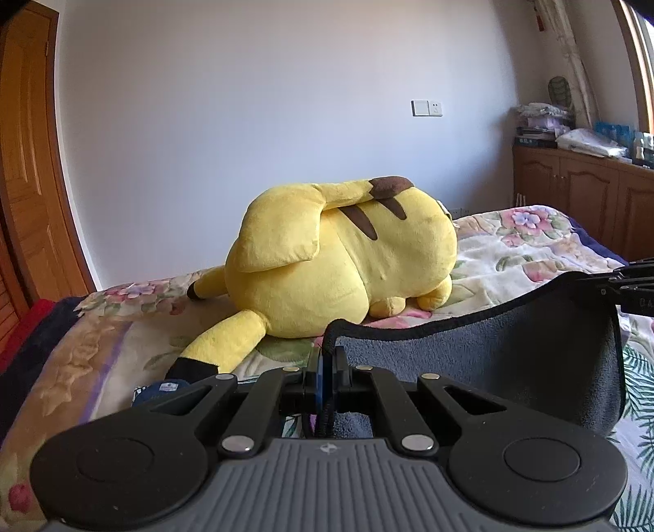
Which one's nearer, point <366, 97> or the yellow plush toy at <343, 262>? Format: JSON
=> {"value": "yellow plush toy at <343, 262>"}
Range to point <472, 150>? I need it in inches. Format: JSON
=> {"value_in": 54.6}
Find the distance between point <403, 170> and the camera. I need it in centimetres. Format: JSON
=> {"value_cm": 139.0}
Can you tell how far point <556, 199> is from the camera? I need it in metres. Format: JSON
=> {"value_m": 1.188}
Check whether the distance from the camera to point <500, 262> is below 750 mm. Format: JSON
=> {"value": true}
